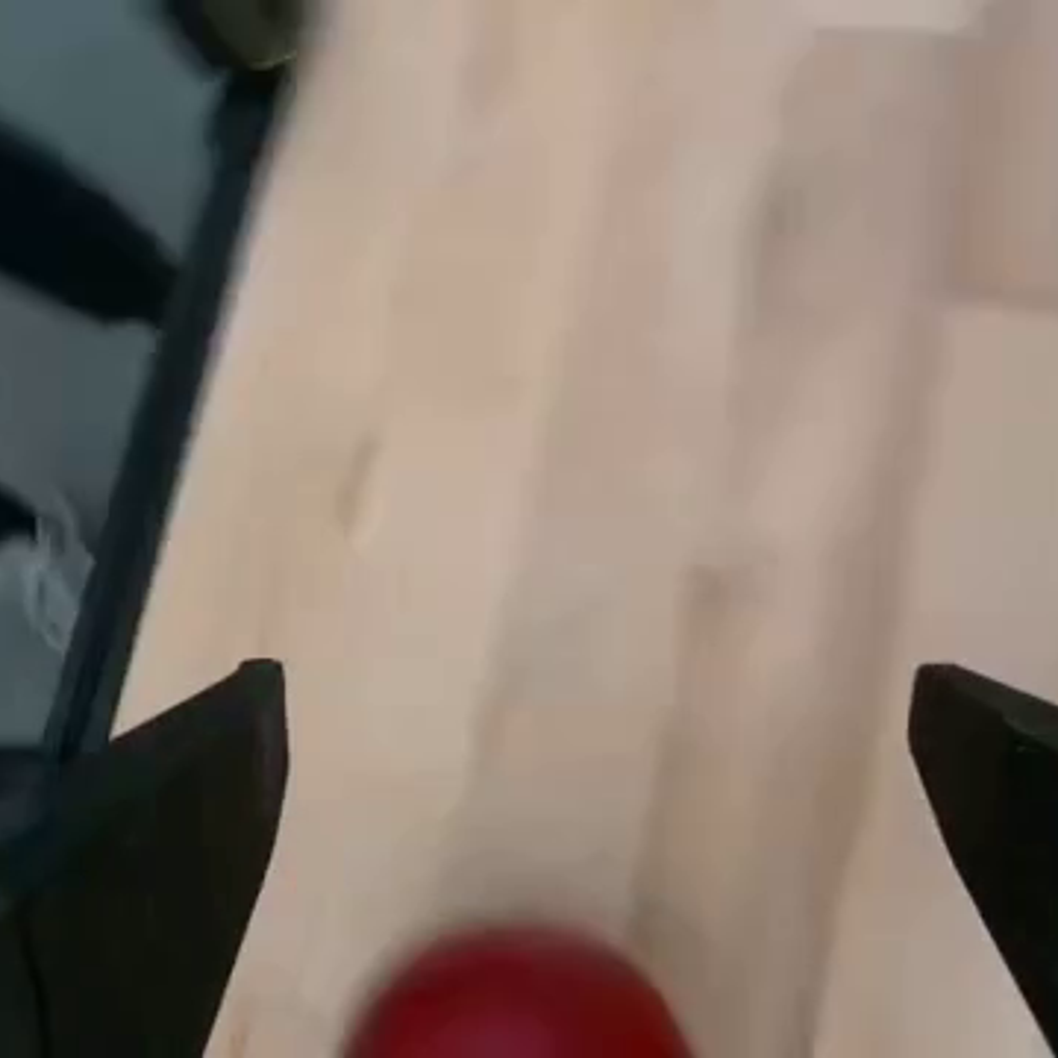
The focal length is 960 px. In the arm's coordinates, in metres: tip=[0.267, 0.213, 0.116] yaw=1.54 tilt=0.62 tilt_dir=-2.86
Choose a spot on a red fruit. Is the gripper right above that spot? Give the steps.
Red fruit: at (509, 994)
Where the gripper would land: (685, 728)
Gap right in the image ~ -0.040 m
Gap up in the image ~ -0.059 m
Image right, in the arm's axes = (cos(yaw), sin(yaw)) = (cos(1.54), sin(1.54)) = (0.031, 1.000)
Image up, in the arm's axes = (-sin(yaw), cos(yaw)) = (-1.000, 0.031)
Move = gap right * image right + gap up * image up = -0.040 * (0.031, 1.000) + (-0.059) * (-1.000, 0.031) = (0.058, -0.042) m
New position = tip + move = (0.267, 0.213) + (0.058, -0.042) = (0.325, 0.171) m
Length of the move = sqrt(0.058**2 + (-0.042)**2) = 0.072 m
Lined up (within 0.02 m)? 0.072 >= 0.02, so no
